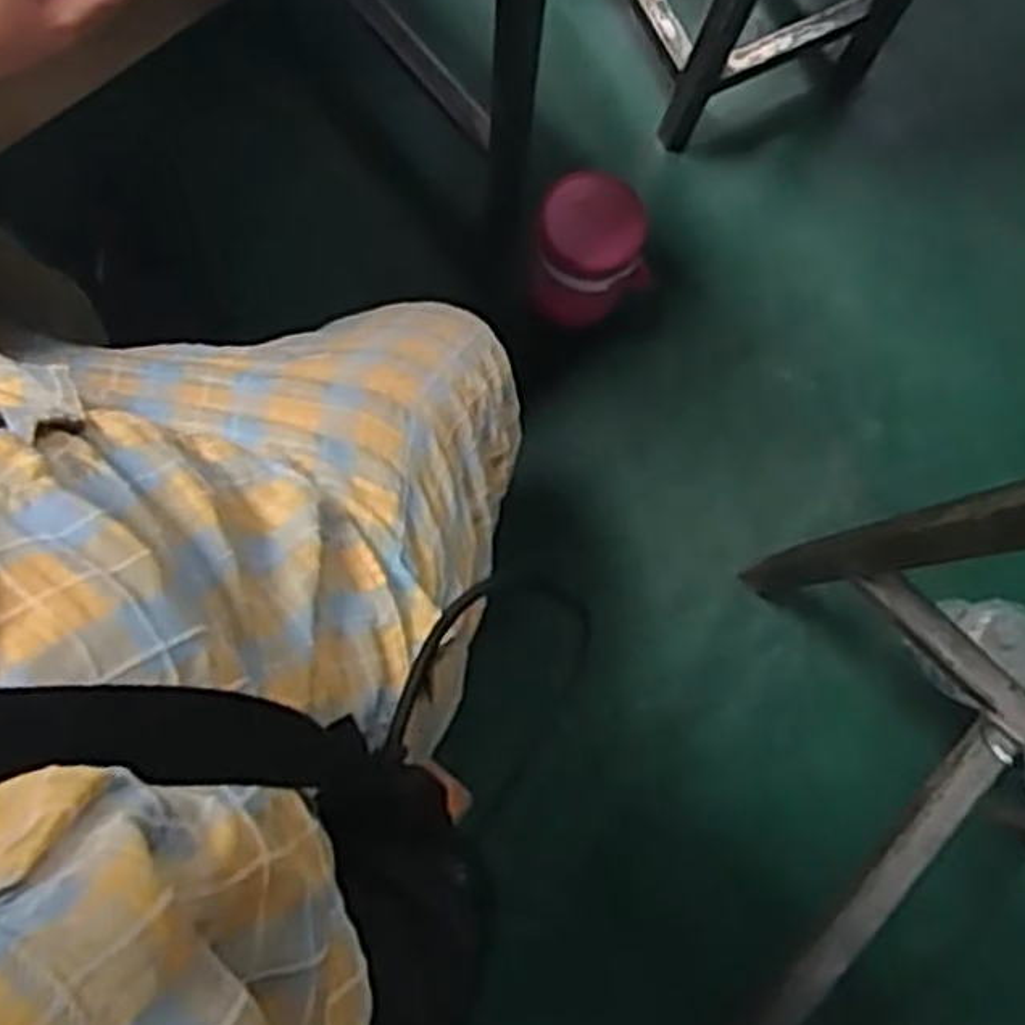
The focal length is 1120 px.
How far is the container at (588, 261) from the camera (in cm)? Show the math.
Edges: (588, 169), (588, 329)
Real size ~ 17.3 cm
Size in pixels = 329 - 169 = 160 px
Distance = focal length * real size / size in pixels = 1120 * 17.3 / 160 = 121.1 cm
